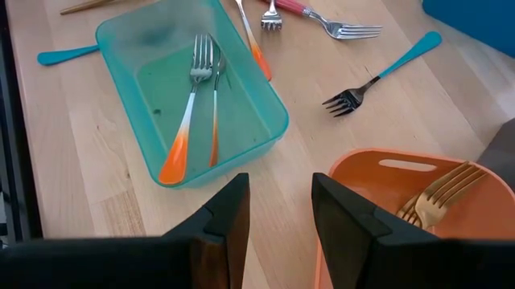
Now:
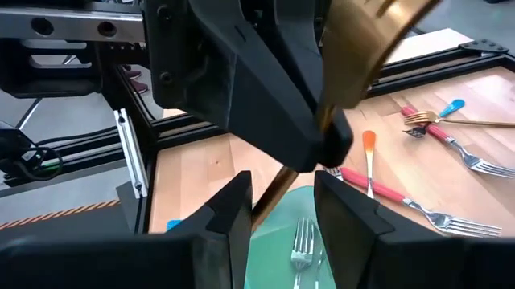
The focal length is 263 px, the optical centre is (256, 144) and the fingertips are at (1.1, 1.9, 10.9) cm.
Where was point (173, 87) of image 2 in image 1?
out of view
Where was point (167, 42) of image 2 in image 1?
out of view
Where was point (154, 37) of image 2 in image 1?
out of view
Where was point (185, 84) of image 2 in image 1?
out of view
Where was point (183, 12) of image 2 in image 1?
out of view
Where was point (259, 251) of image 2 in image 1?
[156, 73]
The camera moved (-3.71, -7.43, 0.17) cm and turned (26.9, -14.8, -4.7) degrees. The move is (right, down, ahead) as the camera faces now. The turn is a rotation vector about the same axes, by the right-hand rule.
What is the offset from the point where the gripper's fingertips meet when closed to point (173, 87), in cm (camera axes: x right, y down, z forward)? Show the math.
In image 1: out of view, so can't triangulate
Depth by eye: about 10.8 cm
Right of the camera = (x - centre x) * depth / focal length = (173 - 256) * 10.8 / 263 = -3.4 cm
Down from the camera = (y - centre y) * depth / focal length = (87 - 144) * 10.8 / 263 = -2.3 cm
Offset = (right, down, depth) - fingertips = (-3.4, -2.3, 10.8) - (1.1, 1.9, 10.9) = (-4.5, -4.2, -0.1) cm
Between the fingers? no
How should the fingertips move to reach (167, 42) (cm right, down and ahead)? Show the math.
In image 1: out of view, so can't triangulate
Depth by eye: about 9.6 cm
Right of the camera = (x - centre x) * depth / focal length = (167 - 256) * 9.6 / 263 = -3.2 cm
Down from the camera = (y - centre y) * depth / focal length = (42 - 144) * 9.6 / 263 = -3.7 cm
Offset = (right, down, depth) - fingertips = (-3.2, -3.7, 9.6) - (1.1, 1.9, 10.9) = (-4.3, -5.6, -1.3) cm
Between the fingers? no
